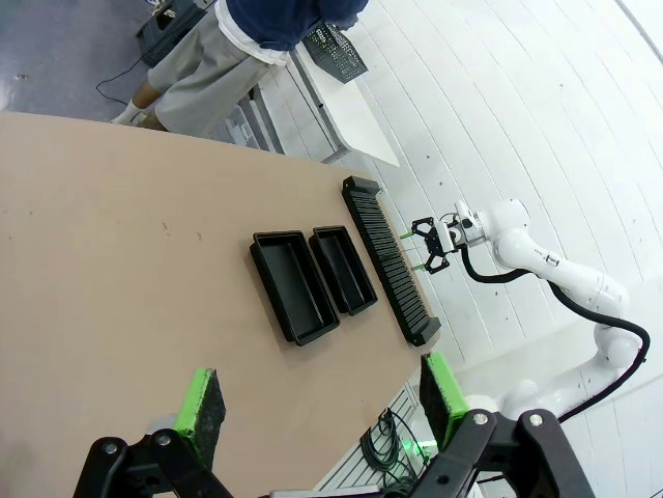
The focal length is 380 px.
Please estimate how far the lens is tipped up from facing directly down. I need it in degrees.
62°

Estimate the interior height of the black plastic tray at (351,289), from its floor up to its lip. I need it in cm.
2.6 centimeters

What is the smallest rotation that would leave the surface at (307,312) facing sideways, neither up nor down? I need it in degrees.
89°

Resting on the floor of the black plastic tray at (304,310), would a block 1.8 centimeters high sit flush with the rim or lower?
yep

